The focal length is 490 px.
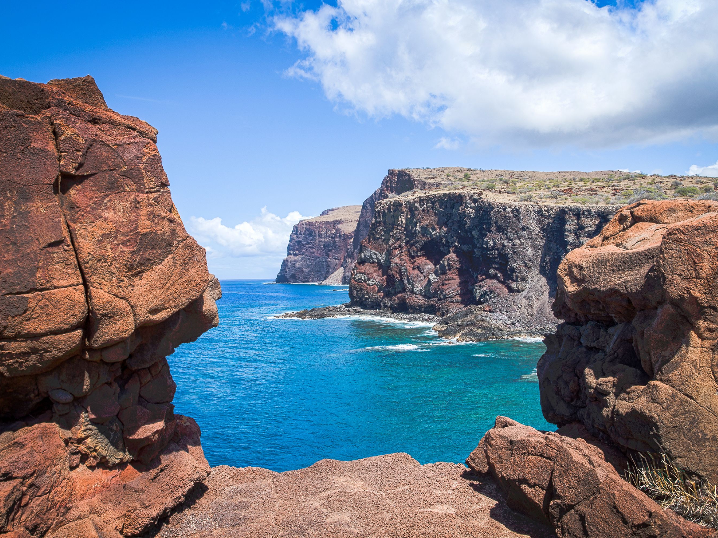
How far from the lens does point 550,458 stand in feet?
30.2

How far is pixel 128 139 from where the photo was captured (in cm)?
972

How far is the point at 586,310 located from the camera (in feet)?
38.9

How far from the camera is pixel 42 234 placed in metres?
8.31

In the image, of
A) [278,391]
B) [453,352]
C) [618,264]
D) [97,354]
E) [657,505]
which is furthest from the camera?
[453,352]

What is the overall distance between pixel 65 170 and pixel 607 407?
1125 centimetres

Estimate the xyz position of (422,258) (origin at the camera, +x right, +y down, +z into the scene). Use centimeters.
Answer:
(856, -147, 6582)

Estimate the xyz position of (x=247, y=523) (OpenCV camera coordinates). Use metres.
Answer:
(-2.22, 5.04, 9.65)

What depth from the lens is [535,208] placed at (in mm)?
58089

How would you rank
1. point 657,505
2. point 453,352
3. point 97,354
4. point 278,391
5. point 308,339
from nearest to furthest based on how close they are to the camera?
point 657,505 < point 97,354 < point 278,391 < point 453,352 < point 308,339

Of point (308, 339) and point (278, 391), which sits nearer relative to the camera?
point (278, 391)

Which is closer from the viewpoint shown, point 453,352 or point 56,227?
point 56,227

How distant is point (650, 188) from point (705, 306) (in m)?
61.3

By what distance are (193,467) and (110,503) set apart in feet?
6.43

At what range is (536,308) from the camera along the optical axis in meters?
54.2

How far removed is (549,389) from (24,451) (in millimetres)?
11562

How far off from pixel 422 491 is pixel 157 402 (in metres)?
6.27

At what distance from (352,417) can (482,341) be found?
23840 mm

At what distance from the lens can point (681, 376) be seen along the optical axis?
27.2 ft

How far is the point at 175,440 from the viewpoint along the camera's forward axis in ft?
37.5

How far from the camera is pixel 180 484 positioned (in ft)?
32.8

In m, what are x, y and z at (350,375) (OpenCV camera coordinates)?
(-0.56, 7.45, 34.00)

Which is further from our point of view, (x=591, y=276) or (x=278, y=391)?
(x=278, y=391)
